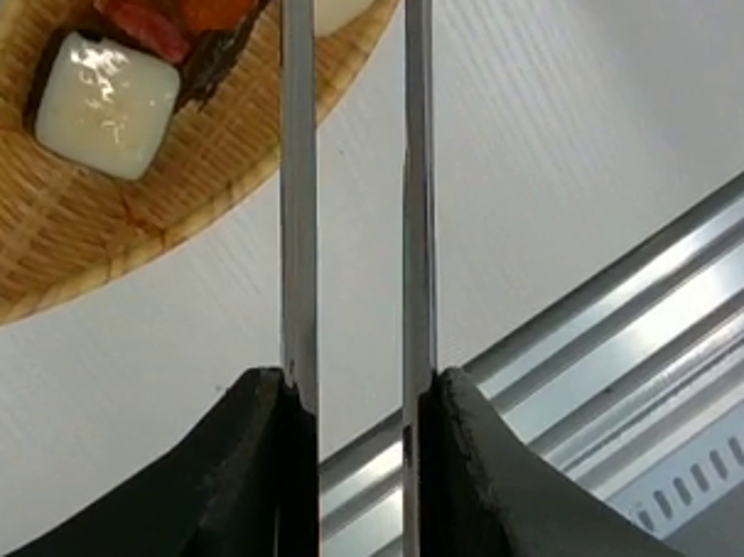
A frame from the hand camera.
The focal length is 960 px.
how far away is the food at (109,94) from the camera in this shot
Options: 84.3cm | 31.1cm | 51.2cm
31.1cm
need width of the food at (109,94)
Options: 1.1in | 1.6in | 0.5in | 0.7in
1.6in
